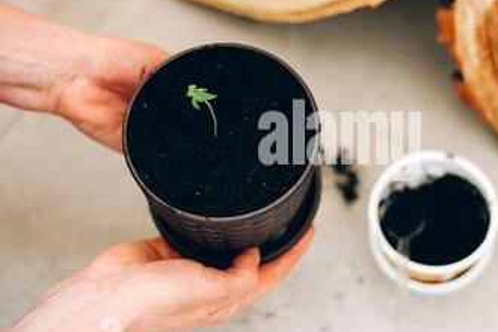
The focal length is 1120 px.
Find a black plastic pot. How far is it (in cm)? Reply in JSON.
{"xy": [242, 225], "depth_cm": 86.6}
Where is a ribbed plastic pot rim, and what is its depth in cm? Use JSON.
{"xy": [228, 218], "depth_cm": 84.3}
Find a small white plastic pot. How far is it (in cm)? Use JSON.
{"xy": [427, 270], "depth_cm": 103.1}
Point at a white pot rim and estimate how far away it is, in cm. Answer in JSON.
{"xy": [465, 174], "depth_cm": 106.6}
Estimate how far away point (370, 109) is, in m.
1.201
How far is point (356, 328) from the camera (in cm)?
112.1
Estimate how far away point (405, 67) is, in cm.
121.3
